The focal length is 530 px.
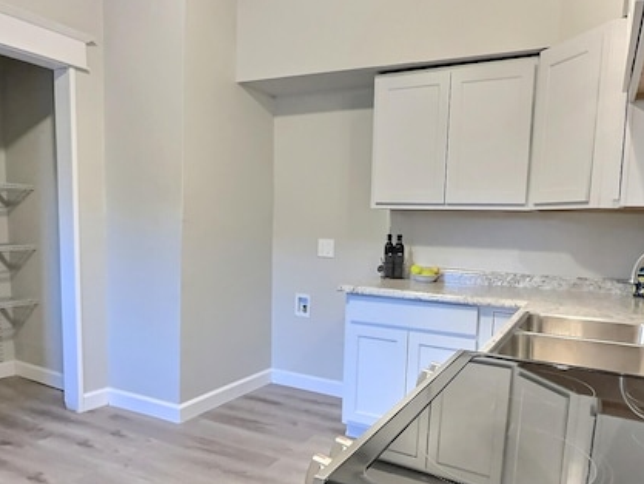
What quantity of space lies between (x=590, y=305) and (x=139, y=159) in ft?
8.46

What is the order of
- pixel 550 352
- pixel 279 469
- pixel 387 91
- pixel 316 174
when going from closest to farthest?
pixel 550 352, pixel 279 469, pixel 387 91, pixel 316 174

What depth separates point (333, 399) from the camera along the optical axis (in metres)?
3.58

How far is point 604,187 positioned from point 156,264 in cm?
241

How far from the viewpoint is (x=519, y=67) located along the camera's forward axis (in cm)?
269

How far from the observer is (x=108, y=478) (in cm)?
245

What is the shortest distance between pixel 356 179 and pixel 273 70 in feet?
2.77

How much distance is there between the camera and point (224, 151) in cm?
338

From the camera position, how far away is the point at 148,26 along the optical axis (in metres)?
3.17

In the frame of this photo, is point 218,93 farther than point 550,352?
Yes

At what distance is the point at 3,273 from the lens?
401cm

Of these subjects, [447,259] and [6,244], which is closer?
[447,259]

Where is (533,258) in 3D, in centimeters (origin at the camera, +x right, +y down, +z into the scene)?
(121, 10, 298)

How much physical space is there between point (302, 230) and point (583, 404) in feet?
9.44

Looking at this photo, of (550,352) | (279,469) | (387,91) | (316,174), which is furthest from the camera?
(316,174)

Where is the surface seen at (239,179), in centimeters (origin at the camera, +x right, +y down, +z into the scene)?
(-53, -40, 352)

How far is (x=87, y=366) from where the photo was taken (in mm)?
3295

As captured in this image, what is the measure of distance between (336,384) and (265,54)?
2.21 meters

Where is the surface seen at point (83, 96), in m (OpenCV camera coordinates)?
(-1.39, -0.84, 3.24)

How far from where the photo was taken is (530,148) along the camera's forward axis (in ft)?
8.70

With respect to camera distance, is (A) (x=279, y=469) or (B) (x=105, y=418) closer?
(A) (x=279, y=469)

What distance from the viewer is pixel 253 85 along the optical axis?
3520mm

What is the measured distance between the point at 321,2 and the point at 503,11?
105 centimetres
